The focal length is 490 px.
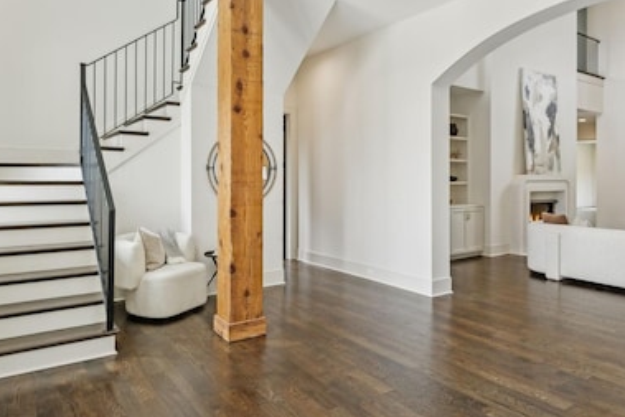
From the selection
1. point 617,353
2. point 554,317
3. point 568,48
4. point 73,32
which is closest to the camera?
point 617,353

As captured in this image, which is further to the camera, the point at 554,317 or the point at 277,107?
the point at 277,107

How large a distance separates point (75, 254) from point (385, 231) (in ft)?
11.1

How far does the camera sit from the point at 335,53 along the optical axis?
696cm

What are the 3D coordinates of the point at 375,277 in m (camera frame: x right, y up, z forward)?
(0.82, -0.88, 6.22)

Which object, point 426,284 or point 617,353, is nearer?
point 617,353

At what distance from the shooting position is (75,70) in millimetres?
6640

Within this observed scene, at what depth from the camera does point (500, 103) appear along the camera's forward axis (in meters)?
8.20

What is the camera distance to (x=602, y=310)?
185 inches

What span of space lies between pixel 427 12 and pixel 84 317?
4.50 m

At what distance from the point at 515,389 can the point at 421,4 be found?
3955 millimetres

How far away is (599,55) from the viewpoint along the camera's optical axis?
10.3m

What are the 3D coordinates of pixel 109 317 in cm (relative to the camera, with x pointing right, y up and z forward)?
(-150, -81, 383)

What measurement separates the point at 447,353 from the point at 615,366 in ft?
3.78

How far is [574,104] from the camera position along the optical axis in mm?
9273

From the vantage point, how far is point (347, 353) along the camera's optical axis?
3720mm

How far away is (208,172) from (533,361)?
12.4ft

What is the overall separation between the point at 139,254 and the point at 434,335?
274 centimetres

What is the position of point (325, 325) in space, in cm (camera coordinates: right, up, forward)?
(13, -104, 443)

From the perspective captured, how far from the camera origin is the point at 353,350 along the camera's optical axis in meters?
3.79

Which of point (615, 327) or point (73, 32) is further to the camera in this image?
point (73, 32)

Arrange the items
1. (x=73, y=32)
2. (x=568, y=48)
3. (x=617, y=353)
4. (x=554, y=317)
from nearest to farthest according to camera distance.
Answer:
(x=617, y=353) < (x=554, y=317) < (x=73, y=32) < (x=568, y=48)

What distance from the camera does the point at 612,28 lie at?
10.2 m
